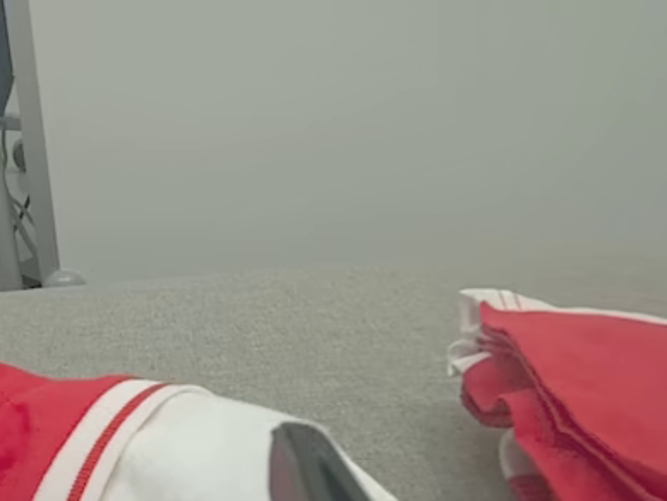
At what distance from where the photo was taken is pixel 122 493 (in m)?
0.179

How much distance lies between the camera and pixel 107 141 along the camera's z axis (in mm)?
681

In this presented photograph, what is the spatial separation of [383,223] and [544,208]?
13.5 centimetres

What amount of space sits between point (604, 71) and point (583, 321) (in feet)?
1.697

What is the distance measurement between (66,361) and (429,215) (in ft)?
1.586

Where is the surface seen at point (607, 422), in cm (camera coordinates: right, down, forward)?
(6.2, 4.1, 22.1)

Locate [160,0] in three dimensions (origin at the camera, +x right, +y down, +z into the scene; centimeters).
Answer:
(-12.9, -18.5, 65.0)

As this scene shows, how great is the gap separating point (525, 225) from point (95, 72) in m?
0.386

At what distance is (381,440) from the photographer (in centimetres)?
29.9

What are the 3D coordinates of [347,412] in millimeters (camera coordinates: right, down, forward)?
(4, 58, 314)

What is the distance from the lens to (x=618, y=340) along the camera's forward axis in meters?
0.279

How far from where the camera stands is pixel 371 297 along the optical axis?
420mm

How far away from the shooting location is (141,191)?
0.705 metres

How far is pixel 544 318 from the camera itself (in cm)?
28.0

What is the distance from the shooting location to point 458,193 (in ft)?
2.545

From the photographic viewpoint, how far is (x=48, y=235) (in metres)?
0.701

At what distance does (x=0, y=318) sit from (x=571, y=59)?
52.5cm

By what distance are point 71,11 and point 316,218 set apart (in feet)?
0.859
